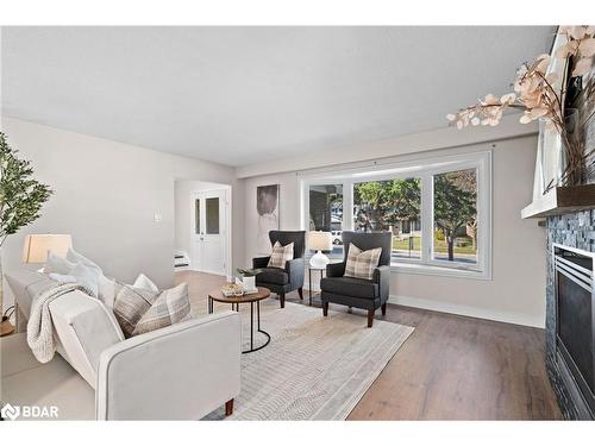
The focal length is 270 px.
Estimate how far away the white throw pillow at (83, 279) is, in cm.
168.7
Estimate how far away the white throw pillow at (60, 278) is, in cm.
163.8
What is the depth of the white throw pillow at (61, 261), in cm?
182.5
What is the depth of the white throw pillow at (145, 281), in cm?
159.2
